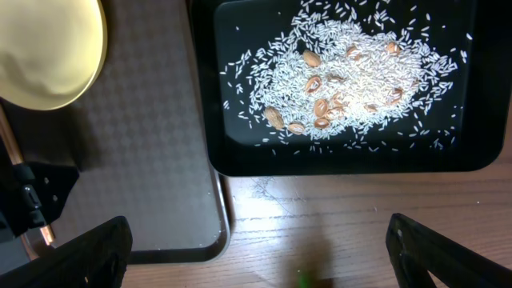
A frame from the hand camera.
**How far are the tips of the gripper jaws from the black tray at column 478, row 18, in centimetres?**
I'd put it at 29.3 centimetres.

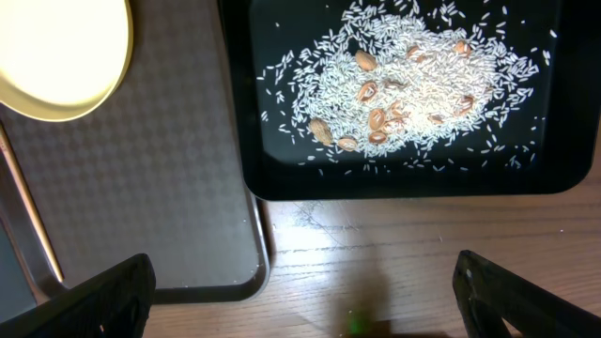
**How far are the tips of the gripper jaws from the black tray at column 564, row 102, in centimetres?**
I'd put it at 27.6 centimetres.

